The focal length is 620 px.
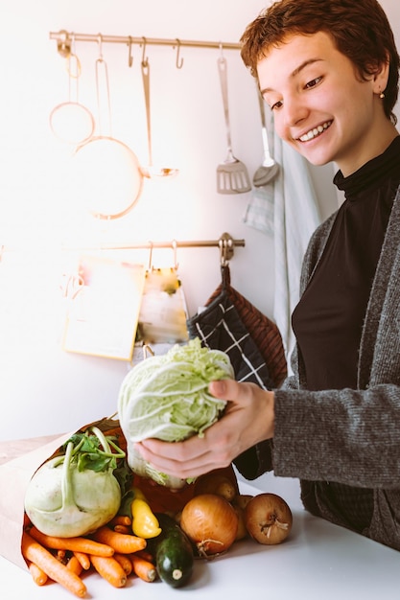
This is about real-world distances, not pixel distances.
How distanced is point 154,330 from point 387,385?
3.93 feet

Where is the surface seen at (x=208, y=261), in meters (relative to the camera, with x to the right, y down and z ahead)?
(0.03, -0.13, 2.07)

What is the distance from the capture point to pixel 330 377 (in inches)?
43.1

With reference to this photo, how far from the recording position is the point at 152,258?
2018 millimetres

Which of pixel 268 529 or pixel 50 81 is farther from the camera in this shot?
pixel 50 81

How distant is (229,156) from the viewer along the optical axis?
2.04m

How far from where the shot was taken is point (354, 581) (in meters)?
0.87

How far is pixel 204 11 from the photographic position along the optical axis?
2.04m

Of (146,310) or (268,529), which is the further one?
(146,310)

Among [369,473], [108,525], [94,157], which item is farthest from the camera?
[94,157]

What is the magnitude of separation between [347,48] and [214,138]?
3.48 feet

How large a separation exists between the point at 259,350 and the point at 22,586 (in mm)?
1217

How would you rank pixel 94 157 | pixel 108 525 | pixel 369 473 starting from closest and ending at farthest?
1. pixel 369 473
2. pixel 108 525
3. pixel 94 157

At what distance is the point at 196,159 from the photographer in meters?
2.06

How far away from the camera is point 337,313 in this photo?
1063 mm

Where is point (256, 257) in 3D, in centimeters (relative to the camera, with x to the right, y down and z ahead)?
(19, -15, 212)

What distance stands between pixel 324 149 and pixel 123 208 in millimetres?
940

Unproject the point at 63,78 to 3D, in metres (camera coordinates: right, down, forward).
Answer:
(-0.42, -0.68, 1.90)

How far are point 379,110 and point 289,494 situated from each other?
1227 mm

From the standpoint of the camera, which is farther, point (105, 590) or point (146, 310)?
point (146, 310)

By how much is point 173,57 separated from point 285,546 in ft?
5.15

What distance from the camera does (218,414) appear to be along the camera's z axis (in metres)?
0.79

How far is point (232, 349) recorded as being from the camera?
1974mm
